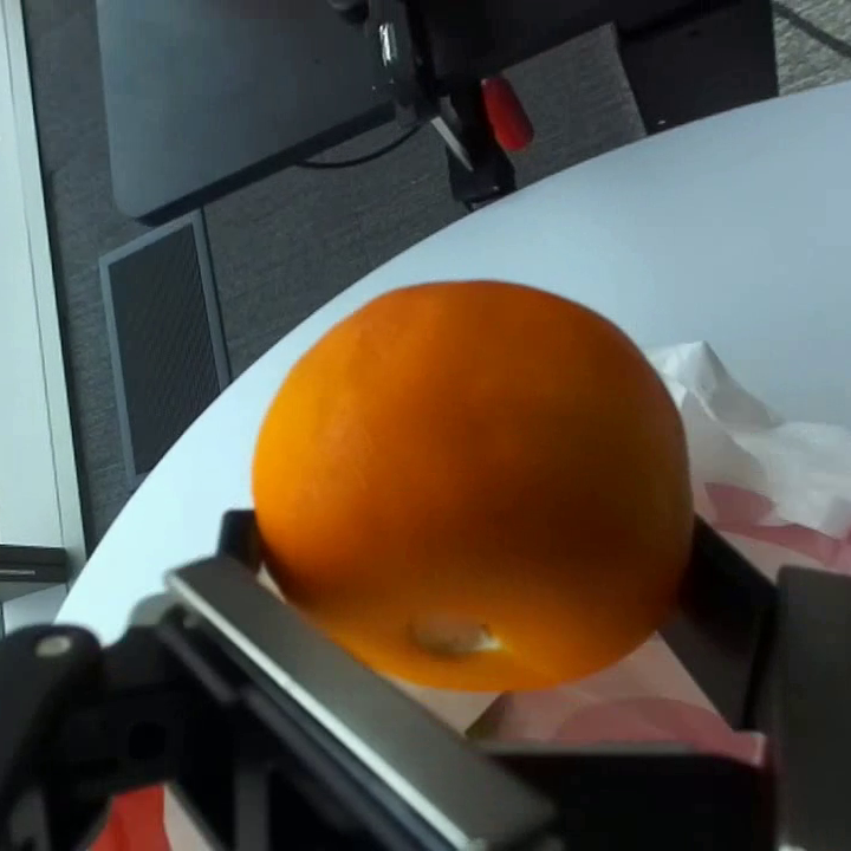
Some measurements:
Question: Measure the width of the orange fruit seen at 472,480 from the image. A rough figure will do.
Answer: 7 centimetres

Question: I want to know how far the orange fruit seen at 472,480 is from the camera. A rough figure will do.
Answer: 12 centimetres

